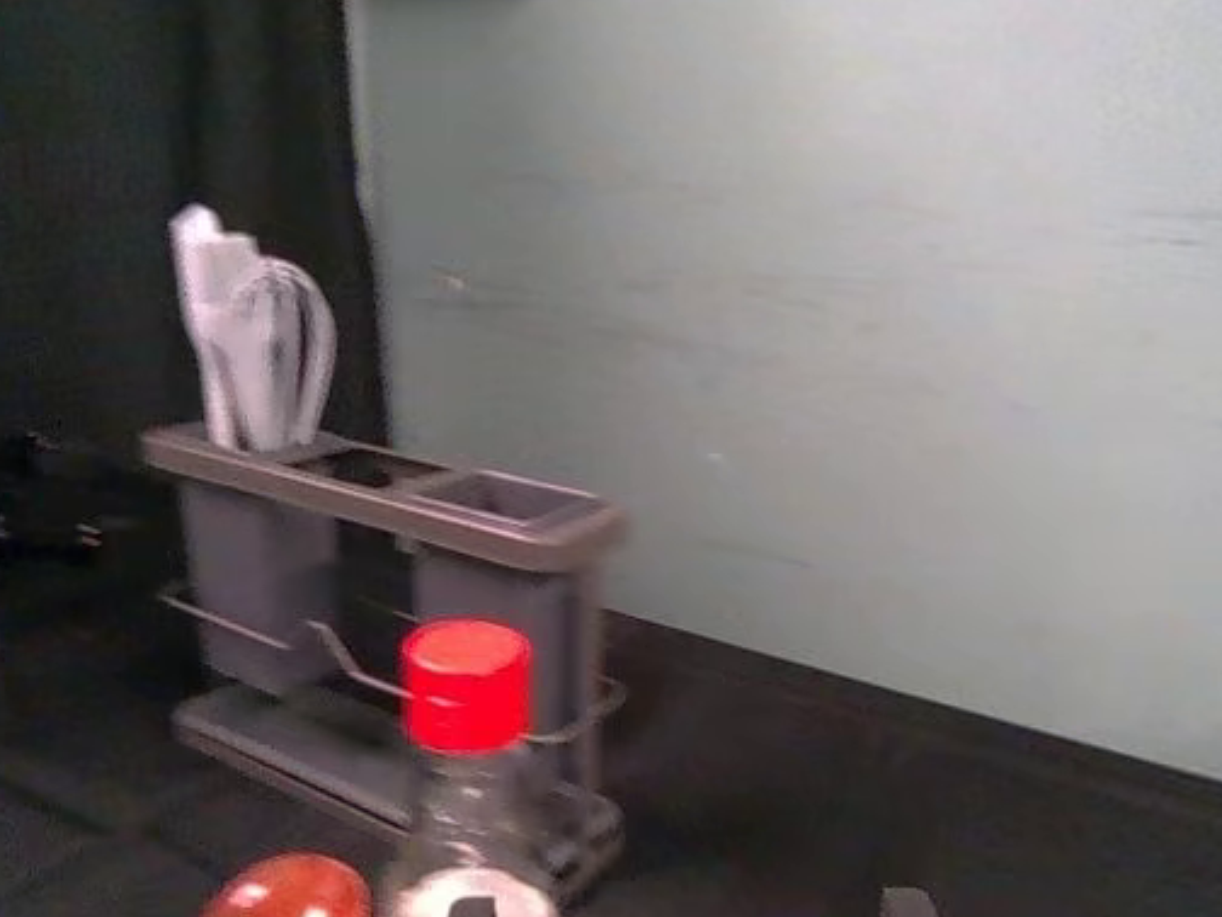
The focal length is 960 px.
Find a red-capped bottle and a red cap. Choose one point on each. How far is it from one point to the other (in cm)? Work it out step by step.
Red-capped bottle: at (471, 847), depth ≈ 23.0 cm
Red cap: at (466, 665), depth ≈ 22.1 cm
Gap across the image ≈ 4.5 cm
Depth gap = 23.0 - 22.1 = 0.9 cm
Straight-line distance = sqrt(gap across the image^2 + depth gap^2) = sqrt(4.5^2 + 0.9^2) = 4.6 cm
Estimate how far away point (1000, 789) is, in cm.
49.5
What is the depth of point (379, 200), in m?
1.043
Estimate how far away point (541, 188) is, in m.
0.938
